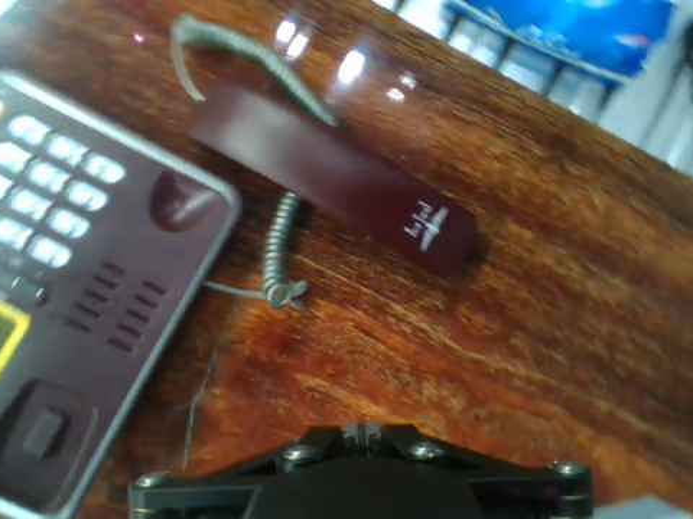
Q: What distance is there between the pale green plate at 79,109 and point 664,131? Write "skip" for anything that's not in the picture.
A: skip
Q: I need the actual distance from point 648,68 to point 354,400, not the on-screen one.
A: 308 millimetres.
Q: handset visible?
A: Yes.
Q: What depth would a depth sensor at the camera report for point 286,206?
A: 408 millimetres.
